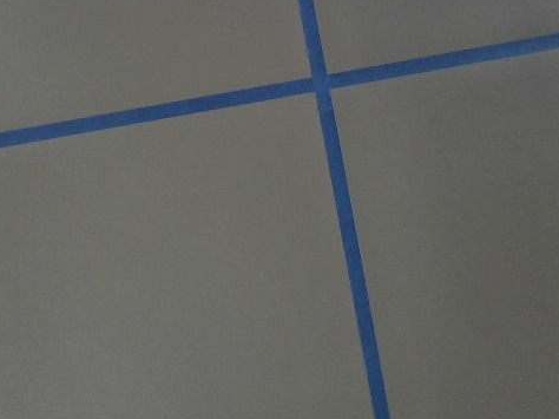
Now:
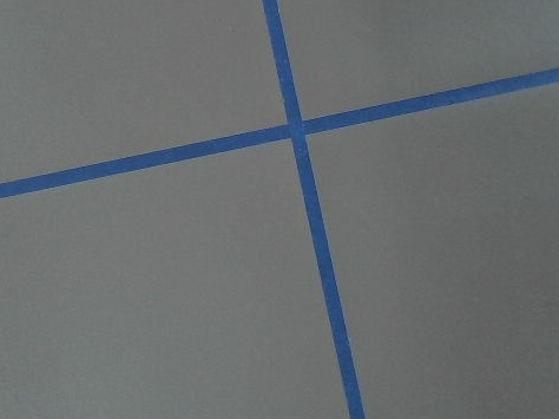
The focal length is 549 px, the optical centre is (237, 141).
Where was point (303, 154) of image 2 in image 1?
[327, 108]
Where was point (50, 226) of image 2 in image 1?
[56, 178]
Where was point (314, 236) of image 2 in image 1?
[336, 196]
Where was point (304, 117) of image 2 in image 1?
[330, 70]
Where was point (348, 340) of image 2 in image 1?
[369, 305]
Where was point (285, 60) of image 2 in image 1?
[311, 9]
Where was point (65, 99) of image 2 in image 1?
[75, 44]
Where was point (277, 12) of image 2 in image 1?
out of view
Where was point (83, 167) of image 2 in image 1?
[92, 116]
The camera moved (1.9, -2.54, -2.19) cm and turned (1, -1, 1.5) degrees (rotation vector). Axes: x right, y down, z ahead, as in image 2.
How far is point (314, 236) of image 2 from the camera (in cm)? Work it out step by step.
Match in image 1: (336, 196)
Lens distortion: small
With the camera's turn undone = (336, 196) rotated by (-1, 1, -1.5) degrees = (348, 203)
Disparity in x = 348 - 314 = 34 px
Pixels from centre = 348 - 237 = 111 px
Depth = (focal length * move right - pixels from centre * move ahead) / disparity = (549 * 1.9 - 111 * (-2.19)) / 34 = (1043.1 - (-243.09)) / 34 = 1286.19 / 34 = 37.8 cm
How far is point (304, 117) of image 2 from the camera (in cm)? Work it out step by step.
Match in image 1: (330, 70)
Lens distortion: small
With the camera's turn undone = (330, 70) rotated by (-1, 1, -1.5) degrees = (338, 77)
Disparity in y = 77 - 117 = -40 px
Pixels from centre = 77 - 141 = -64 px
Depth = (focal length * move down - pixels from centre * move ahead) / disparity = (549 * (-2.54) - (-64) * (-2.19)) / (-40) = (-1394.46 - 140.16) / (-40) = -1534.62 / (-40) = 38.4 cm
